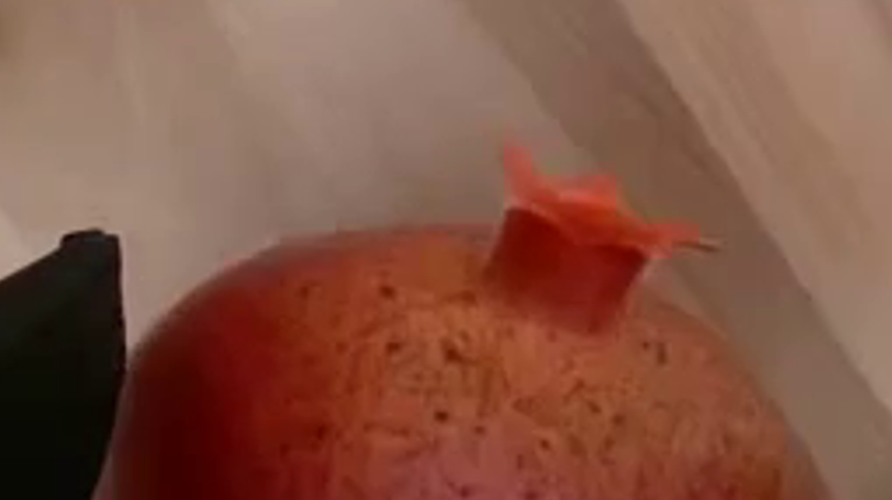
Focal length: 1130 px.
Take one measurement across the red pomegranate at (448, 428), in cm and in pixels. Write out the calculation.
Actual size ≈ 6.1 cm
Edge pixels: (117, 428), (788, 428)
Size in the image = 788 - 117 = 671 px
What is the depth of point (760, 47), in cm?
14.6
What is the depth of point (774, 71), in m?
0.15
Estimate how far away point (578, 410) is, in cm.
9.3
